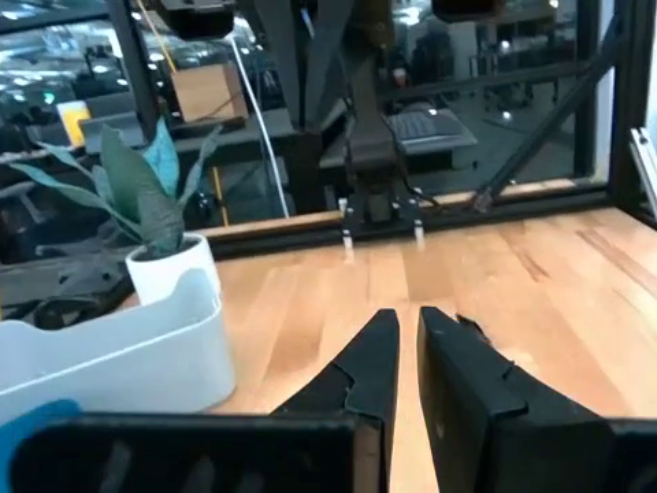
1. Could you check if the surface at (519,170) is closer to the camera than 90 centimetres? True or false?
True.
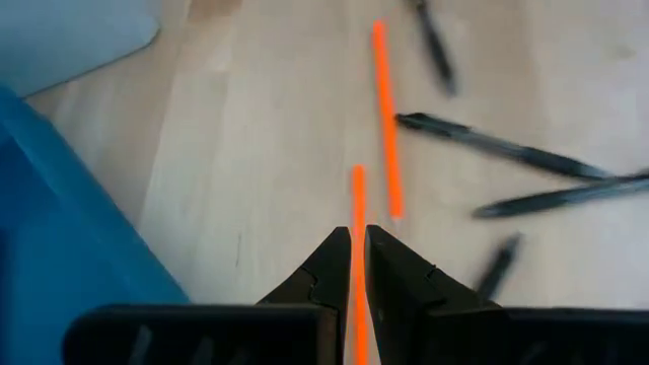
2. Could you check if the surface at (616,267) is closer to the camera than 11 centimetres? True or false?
False.
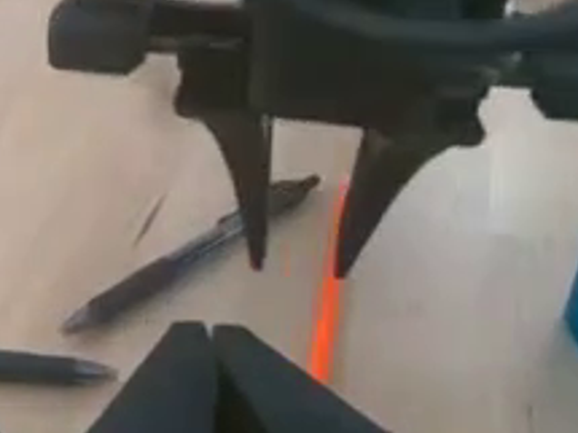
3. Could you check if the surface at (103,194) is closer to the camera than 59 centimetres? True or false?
True.
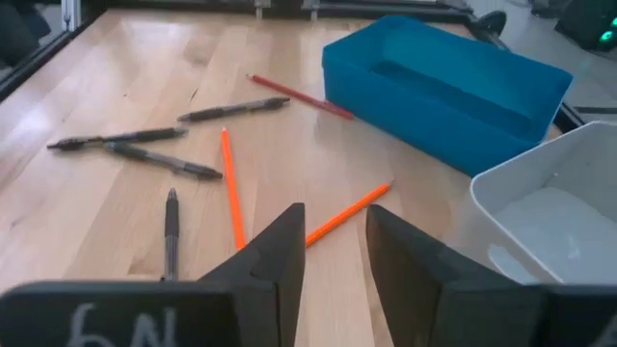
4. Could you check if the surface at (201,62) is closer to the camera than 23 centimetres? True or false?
False.
